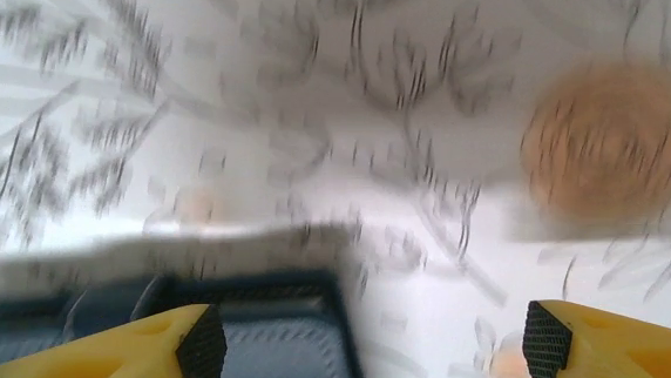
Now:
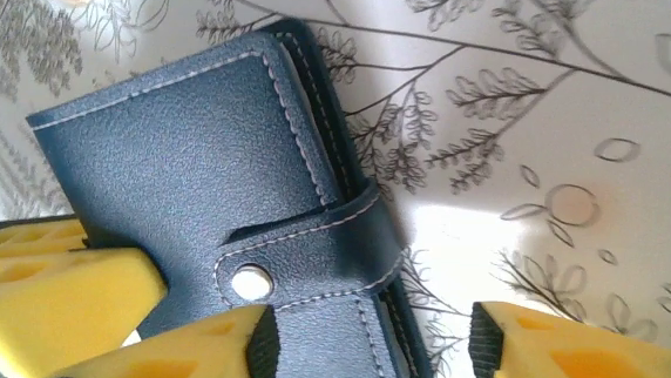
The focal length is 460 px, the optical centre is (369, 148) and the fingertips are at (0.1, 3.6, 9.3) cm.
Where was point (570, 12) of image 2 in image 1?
[156, 58]
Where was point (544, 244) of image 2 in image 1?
[182, 240]
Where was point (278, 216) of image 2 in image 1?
out of view
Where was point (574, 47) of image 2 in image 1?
[165, 87]
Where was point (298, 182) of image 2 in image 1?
out of view
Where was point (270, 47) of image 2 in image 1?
out of view
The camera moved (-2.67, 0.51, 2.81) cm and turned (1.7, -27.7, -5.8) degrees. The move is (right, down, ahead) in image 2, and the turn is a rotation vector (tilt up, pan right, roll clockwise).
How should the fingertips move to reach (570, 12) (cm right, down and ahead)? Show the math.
In image 1: (156, 58)
Lens distortion: small
With the camera's turn undone = (156, 58) rotated by (-1.7, 27.7, 5.8) degrees = (400, 71)
Shift in x = 400 - 570 = -170 px
Pixels from centre = 400 - 369 = 31 px
Depth = (focal length * move right - pixels from centre * move ahead) / shift = (460 * (-2.67) - 31 * 2.81) / (-170) = (-1228.2 - 87.11) / (-170) = -1315.31 / (-170) = 7.7 cm
Right of the camera = (x - centre x) * depth / focal length = (570 - 369) * 7.7 / 460 = 3.4 cm
Down from the camera = (y - centre y) * depth / focal length = (12 - 148) * 7.7 / 460 = -2.3 cm
From the fingertips = (right, down, depth) - fingertips = (3.4, -2.3, 7.7) - (0.1, 3.6, 9.3) = (3.3, -5.9, -1.6) cm
Between the fingers? no
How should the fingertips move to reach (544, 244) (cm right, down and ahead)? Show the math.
In image 1: (182, 240)
Lens distortion: small
With the camera's turn undone = (182, 240) rotated by (-1.7, 27.7, 5.8) degrees = (405, 240)
Shift in x = 405 - 544 = -139 px
Pixels from centre = 405 - 369 = 36 px
Depth = (focal length * move right - pixels from centre * move ahead) / shift = (460 * (-2.67) - 36 * 2.81) / (-139) = (-1228.2 - 101.16) / (-139) = -1329.36 / (-139) = 9.6 cm
Right of the camera = (x - centre x) * depth / focal length = (544 - 369) * 9.6 / 460 = 3.7 cm
Down from the camera = (y - centre y) * depth / focal length = (244 - 148) * 9.6 / 460 = 2.0 cm
From the fingertips = (right, down, depth) - fingertips = (3.7, 2.0, 9.6) - (0.1, 3.6, 9.3) = (3.6, -1.6, 0.3) cm
Between the fingers? maybe
